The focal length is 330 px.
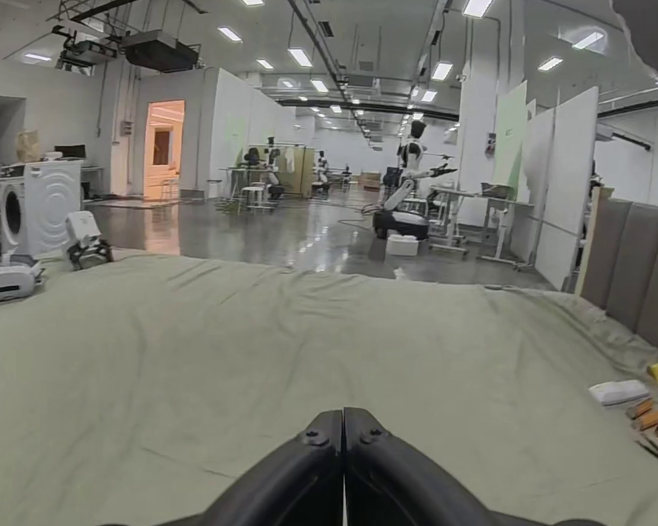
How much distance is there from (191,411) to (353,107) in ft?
24.195

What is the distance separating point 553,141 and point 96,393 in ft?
12.182

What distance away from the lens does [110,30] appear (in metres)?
5.053

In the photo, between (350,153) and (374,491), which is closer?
(374,491)

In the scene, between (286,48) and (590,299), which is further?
(286,48)

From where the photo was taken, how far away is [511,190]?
328.9 cm

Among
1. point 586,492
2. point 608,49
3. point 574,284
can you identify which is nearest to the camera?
point 586,492

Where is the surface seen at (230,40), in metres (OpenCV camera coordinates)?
(-2.315, -5.080, 6.400)

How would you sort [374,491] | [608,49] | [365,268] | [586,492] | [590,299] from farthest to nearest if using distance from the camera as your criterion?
[608,49], [365,268], [590,299], [586,492], [374,491]

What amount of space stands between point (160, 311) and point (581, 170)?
9.458ft

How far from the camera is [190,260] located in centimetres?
103.9

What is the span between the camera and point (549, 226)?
274.5 centimetres

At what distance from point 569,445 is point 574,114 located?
9.916 feet

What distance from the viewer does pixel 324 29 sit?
6.637 metres

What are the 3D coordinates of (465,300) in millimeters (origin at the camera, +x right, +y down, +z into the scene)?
(375, 102, 866)

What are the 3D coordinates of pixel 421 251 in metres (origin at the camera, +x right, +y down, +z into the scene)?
(1.061, -0.136, 3.720)

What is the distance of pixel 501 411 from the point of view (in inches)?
16.31

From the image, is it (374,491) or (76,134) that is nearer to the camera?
(374,491)

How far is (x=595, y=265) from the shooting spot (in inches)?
33.33

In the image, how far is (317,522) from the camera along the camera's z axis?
6.6 centimetres

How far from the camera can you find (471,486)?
290 mm

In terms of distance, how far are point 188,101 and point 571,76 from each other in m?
8.656

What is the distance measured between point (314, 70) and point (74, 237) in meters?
7.479
